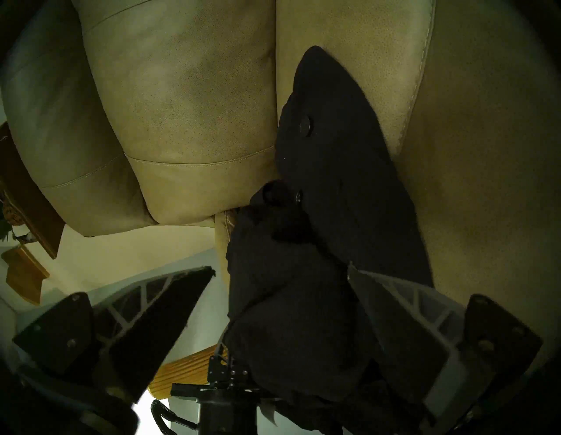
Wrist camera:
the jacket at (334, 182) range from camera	20.2 centimeters.
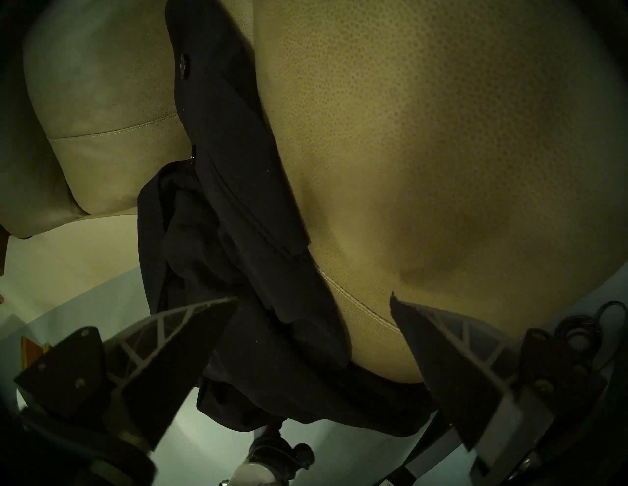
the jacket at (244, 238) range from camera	18.5 centimeters.
